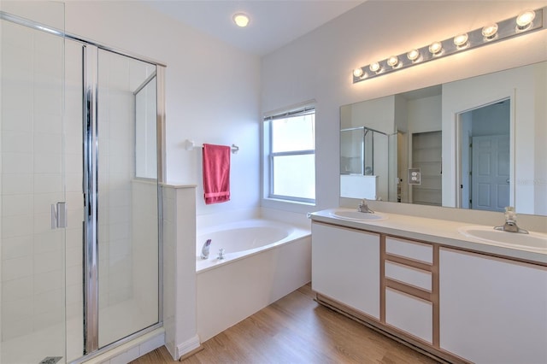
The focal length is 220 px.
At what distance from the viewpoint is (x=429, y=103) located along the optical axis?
5.92 ft

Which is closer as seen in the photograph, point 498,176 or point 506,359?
point 506,359

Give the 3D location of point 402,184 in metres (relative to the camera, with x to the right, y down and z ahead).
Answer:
(1.15, 0.02, 1.96)

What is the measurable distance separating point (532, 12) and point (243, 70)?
2.63m

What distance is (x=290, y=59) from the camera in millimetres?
2818

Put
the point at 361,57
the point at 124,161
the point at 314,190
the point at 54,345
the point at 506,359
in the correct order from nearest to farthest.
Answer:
the point at 506,359 < the point at 54,345 < the point at 124,161 < the point at 361,57 < the point at 314,190

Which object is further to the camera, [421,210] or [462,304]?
[421,210]

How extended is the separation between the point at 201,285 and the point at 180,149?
1488 mm

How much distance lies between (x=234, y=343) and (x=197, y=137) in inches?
79.8

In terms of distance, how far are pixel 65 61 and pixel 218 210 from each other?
1.92 metres

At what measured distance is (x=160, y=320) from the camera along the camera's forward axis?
1.58 metres

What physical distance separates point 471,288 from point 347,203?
1208 mm

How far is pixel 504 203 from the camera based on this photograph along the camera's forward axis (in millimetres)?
1483

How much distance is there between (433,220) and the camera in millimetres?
1707

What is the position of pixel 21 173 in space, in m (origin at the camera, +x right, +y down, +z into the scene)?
(-1.62, -0.06, 1.42)

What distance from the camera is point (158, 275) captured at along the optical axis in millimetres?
1601

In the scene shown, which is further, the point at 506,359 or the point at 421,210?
the point at 421,210

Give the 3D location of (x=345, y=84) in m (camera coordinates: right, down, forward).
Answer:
(0.75, -1.02, 2.31)

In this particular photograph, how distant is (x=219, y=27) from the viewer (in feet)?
8.12

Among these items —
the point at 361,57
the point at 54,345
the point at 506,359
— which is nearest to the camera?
the point at 506,359

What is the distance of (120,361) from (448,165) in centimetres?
264

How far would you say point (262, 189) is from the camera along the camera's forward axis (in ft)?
10.7

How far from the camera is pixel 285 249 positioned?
217cm
